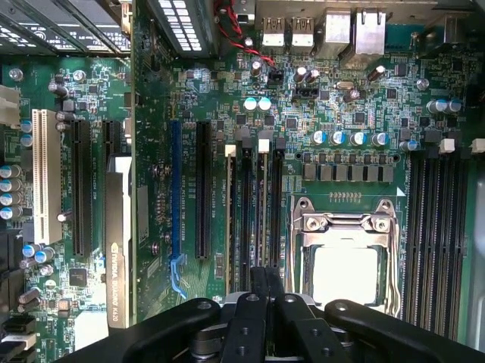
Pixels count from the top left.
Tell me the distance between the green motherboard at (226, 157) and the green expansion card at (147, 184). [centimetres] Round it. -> approximately 5 cm
